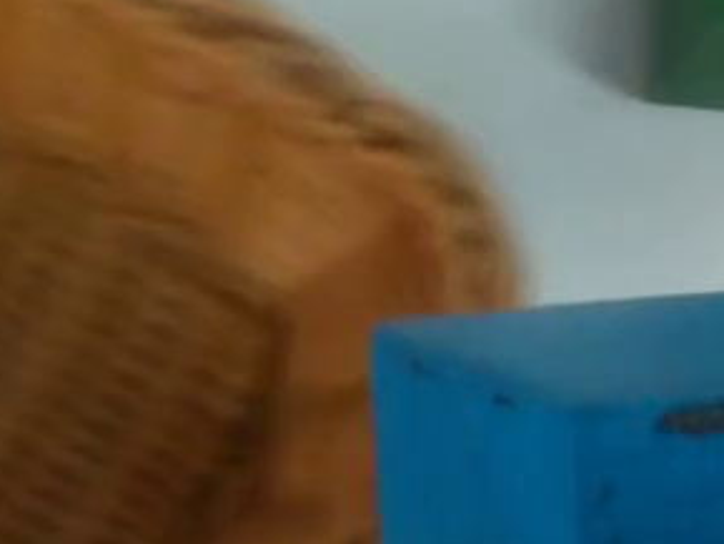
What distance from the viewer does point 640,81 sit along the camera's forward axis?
31.8 cm

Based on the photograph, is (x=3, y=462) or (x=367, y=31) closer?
(x=3, y=462)

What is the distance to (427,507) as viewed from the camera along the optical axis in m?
0.124

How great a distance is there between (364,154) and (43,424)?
3.51 inches

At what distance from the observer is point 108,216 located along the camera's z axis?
0.970 feet

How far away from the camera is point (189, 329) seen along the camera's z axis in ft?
0.958

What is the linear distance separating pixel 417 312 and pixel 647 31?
0.102 metres

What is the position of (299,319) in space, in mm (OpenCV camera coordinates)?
(-12, 9, 284)

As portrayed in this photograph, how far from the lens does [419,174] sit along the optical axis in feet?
0.801

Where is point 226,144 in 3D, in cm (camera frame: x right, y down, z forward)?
(-2.3, -2.2, 26.4)

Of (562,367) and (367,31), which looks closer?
(562,367)

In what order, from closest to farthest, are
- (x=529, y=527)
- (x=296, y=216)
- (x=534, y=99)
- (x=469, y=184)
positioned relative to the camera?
(x=529, y=527) < (x=469, y=184) < (x=296, y=216) < (x=534, y=99)

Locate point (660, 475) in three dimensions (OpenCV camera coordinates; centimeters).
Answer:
(1.8, 1.2, 9.6)

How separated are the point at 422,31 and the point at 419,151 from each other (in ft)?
0.262

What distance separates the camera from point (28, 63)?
278 millimetres

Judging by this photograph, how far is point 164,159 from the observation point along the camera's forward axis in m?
0.280

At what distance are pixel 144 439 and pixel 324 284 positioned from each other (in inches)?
1.89

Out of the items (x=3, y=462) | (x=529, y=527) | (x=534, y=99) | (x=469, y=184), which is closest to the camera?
(x=529, y=527)

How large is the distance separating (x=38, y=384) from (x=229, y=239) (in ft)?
0.152

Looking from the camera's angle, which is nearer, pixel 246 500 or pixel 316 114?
pixel 316 114

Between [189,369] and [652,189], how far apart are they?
0.328 ft

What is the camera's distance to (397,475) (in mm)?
131

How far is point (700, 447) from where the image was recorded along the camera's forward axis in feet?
0.314
